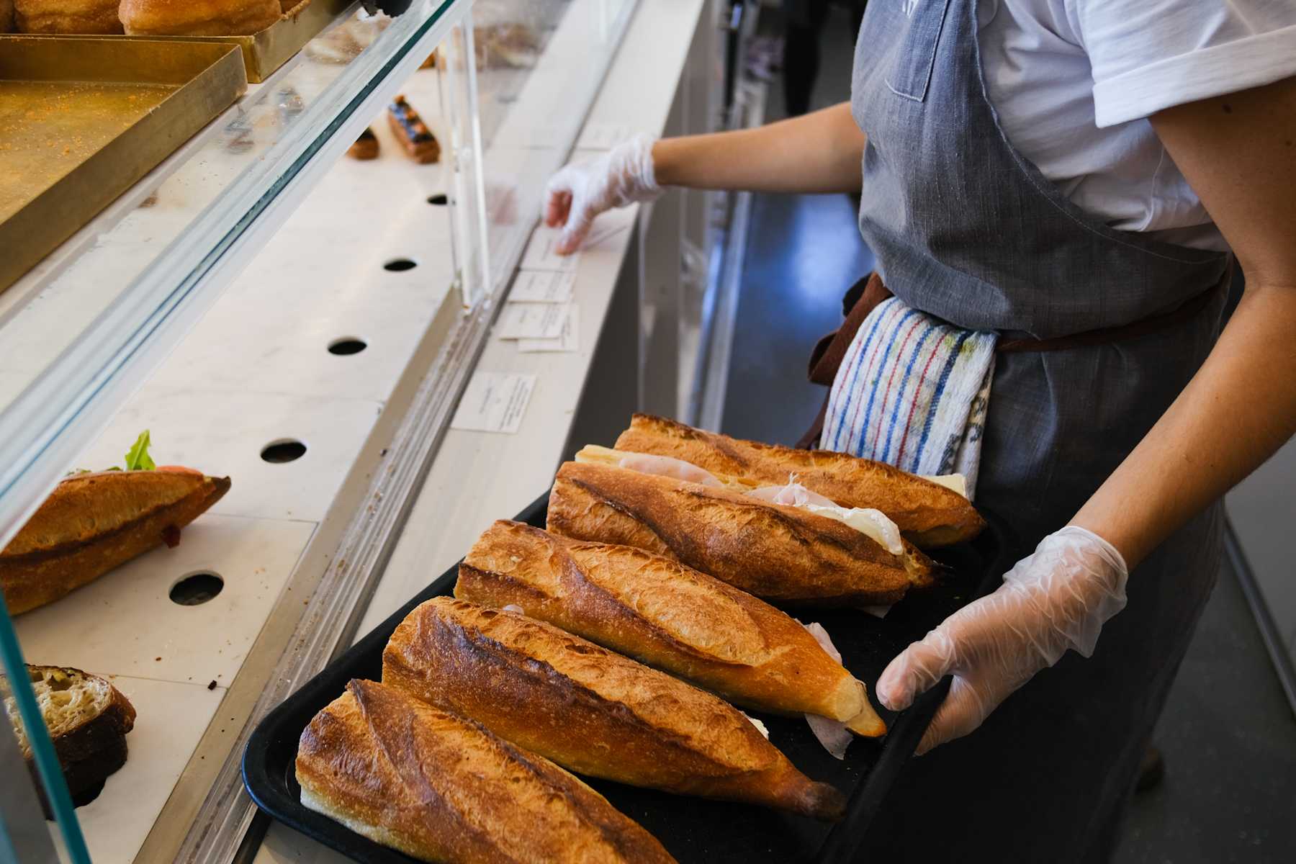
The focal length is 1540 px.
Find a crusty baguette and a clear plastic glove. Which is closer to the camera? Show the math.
Crusty baguette: at (592, 706), depth ≈ 79.3 cm
Clear plastic glove: at (1012, 632), depth ≈ 88.9 cm
Depths: 79.3 < 88.9
Closer to the camera: crusty baguette
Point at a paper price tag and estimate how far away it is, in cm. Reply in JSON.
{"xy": [494, 402], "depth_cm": 121.5}
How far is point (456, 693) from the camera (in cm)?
81.2
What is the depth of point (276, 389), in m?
1.166
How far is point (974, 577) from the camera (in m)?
0.968
